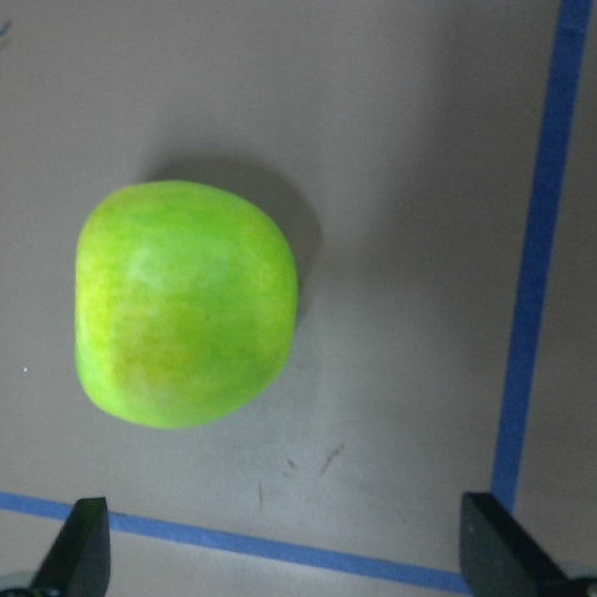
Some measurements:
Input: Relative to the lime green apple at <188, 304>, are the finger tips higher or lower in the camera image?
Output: The finger tips are lower in the camera image.
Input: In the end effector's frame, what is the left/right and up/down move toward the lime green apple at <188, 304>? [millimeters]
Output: You'd move 26 mm left and 56 mm up.
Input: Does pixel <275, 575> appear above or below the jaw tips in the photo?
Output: In the photo, pixel <275, 575> is below the jaw tips.
